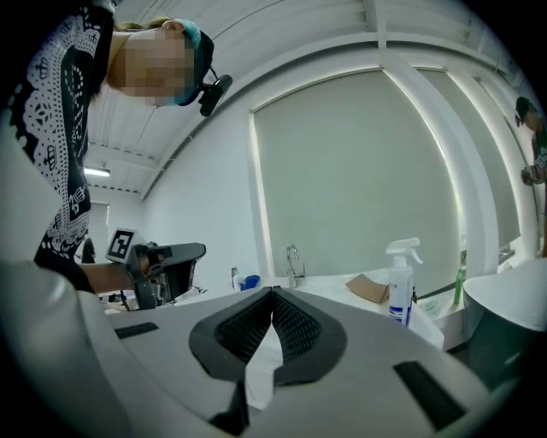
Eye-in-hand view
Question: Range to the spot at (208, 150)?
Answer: I'd estimate 1.318 m.

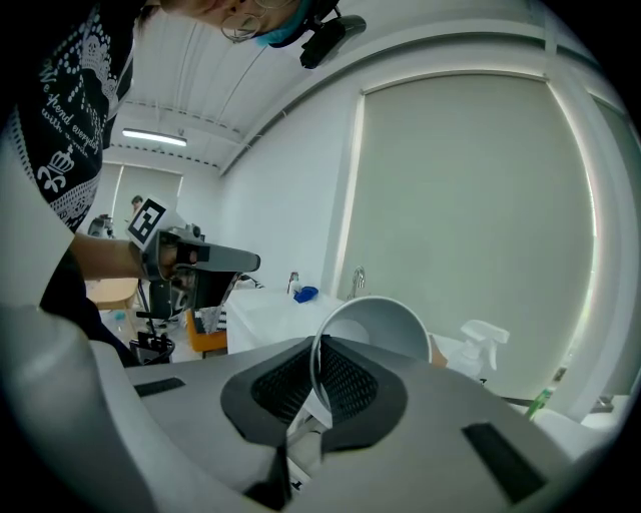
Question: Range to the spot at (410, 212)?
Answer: I'd estimate 0.758 m.

